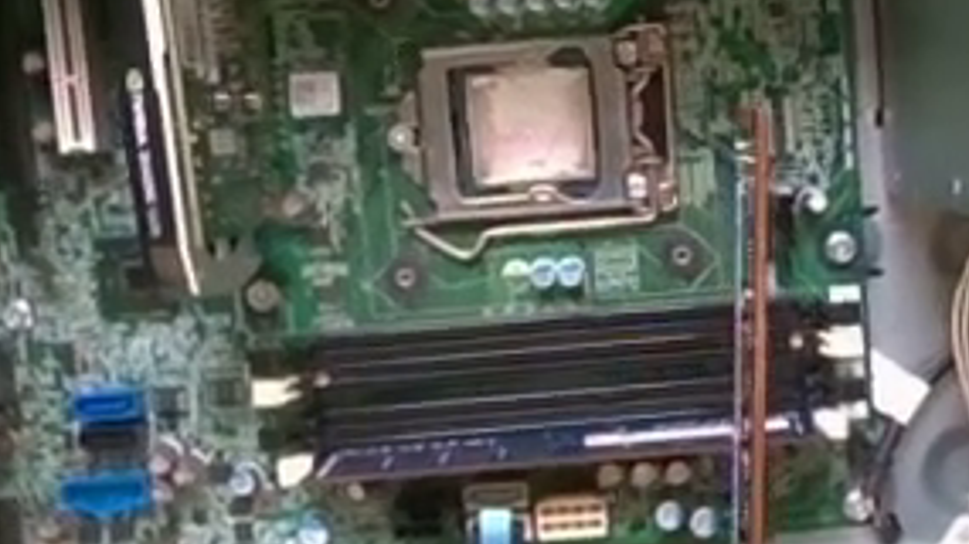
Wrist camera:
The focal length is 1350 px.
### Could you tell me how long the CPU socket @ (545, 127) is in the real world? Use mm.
66 mm

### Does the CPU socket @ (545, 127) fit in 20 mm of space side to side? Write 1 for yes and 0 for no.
0

